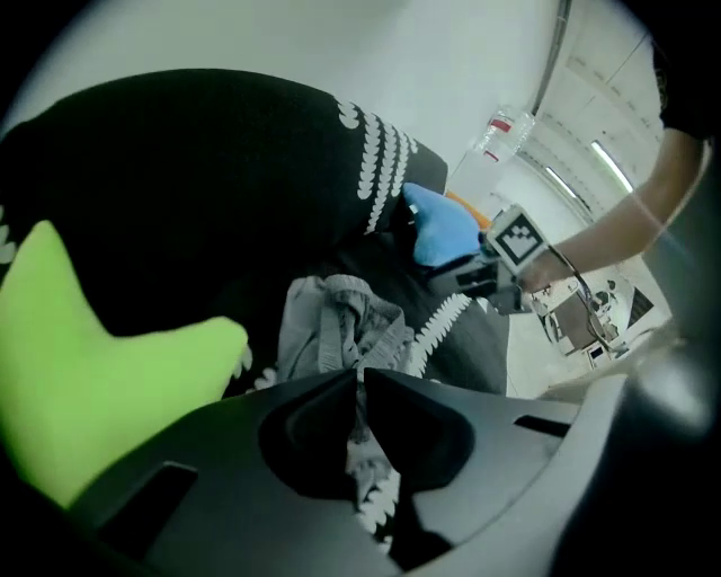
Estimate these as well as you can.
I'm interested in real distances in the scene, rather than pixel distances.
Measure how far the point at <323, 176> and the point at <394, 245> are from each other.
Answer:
28.2 cm.
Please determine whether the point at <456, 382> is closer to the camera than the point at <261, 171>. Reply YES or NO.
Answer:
NO.
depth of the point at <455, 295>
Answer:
41.7 cm.
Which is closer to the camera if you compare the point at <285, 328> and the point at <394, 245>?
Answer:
The point at <285, 328>.
